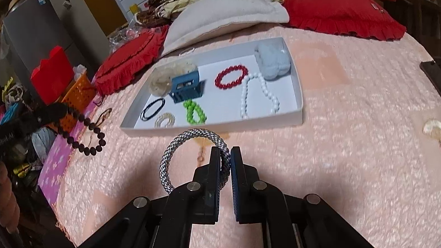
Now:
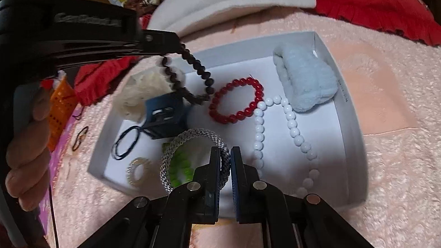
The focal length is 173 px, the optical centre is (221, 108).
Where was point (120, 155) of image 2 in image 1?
[147, 117]
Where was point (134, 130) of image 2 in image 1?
[159, 101]
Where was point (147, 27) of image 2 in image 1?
[166, 36]
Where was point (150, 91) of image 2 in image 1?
[175, 73]
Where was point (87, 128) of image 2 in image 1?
[110, 109]
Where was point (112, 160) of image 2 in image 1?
[140, 121]
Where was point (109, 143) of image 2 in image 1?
[138, 110]
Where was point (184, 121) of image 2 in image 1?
[199, 87]
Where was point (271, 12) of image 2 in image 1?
[258, 27]
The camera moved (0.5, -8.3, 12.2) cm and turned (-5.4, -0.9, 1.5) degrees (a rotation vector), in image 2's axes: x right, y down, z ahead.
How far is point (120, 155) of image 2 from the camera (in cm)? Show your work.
Match in image 1: (147, 117)
Lens distortion: too large to triangulate
Depth by eye ≈ 22.9 cm
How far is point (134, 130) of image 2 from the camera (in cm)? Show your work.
Match in image 1: (159, 101)
Lens distortion: too large to triangulate
Depth by eye ≈ 25.1 cm
